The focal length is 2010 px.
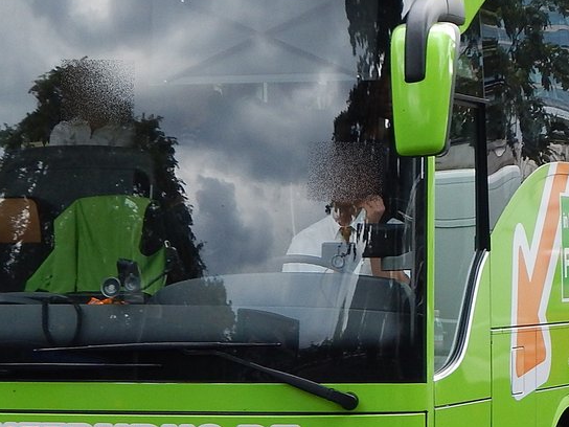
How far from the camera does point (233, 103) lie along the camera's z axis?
757 cm

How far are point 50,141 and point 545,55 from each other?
2704mm

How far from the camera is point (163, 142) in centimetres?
758

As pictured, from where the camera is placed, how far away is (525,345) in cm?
874

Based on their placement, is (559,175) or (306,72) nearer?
(306,72)

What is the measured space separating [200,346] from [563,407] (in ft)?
8.18

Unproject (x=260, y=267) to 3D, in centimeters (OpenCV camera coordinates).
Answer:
(-9, 20, 738)

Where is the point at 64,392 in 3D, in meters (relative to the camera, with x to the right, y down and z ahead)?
(-0.83, 0.67, 7.54)

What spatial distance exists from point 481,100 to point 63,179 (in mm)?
1864

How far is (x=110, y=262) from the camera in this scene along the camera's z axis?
749 cm

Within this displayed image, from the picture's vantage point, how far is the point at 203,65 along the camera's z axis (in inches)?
300

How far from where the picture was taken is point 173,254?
7449mm

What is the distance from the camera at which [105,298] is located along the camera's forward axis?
7.48 metres

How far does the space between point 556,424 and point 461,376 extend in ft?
4.95

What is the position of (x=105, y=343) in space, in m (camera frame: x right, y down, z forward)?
(-0.67, 0.48, 7.46)

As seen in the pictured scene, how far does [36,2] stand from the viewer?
7.84 m

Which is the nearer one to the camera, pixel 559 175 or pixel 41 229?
pixel 41 229

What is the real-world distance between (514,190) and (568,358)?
3.51 feet

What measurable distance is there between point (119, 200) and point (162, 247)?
10.2 inches

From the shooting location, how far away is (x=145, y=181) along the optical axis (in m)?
7.57
